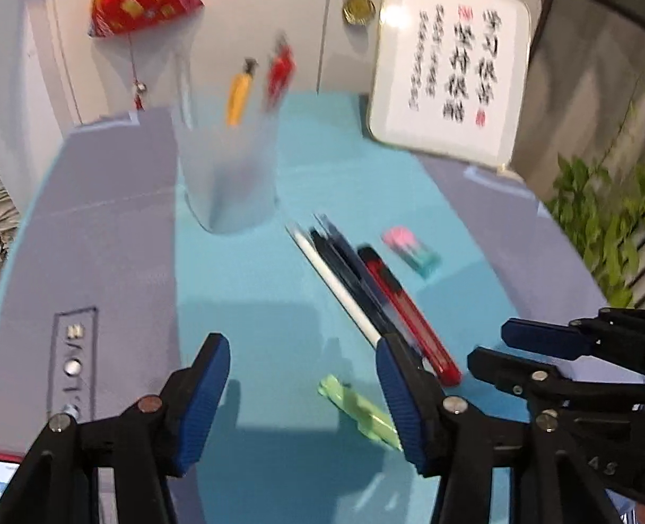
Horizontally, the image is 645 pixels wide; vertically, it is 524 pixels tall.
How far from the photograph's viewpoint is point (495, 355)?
0.463 feet

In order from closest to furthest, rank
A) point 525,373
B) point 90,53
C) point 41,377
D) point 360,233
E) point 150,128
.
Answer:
point 525,373 < point 41,377 < point 360,233 < point 150,128 < point 90,53

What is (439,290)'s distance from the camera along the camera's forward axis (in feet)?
0.772

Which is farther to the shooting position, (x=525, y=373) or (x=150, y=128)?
(x=150, y=128)

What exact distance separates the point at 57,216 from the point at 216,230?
17.0 cm

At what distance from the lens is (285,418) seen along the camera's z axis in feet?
0.549

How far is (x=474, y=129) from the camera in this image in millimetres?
333

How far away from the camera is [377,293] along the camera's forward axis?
0.725 feet

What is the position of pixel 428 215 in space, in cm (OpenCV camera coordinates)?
(9.8, -4.2, 28.6)

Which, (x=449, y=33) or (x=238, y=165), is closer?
(x=238, y=165)

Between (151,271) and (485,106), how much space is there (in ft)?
1.265

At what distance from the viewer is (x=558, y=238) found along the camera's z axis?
0.978 ft

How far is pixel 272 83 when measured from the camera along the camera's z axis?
0.543 feet

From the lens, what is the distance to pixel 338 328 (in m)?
0.207

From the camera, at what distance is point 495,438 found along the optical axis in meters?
0.067

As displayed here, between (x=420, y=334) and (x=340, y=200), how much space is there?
0.447ft

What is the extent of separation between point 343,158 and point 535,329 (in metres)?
0.244

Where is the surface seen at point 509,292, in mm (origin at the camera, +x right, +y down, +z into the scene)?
(158, 26, 242)

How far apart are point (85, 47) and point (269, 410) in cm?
67.3

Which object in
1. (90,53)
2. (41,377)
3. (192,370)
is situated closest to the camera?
(192,370)

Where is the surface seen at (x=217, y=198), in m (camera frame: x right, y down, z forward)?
(-0.073, -0.045, 0.216)

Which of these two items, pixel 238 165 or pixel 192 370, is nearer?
pixel 192 370

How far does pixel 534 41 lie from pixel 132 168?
94.4cm
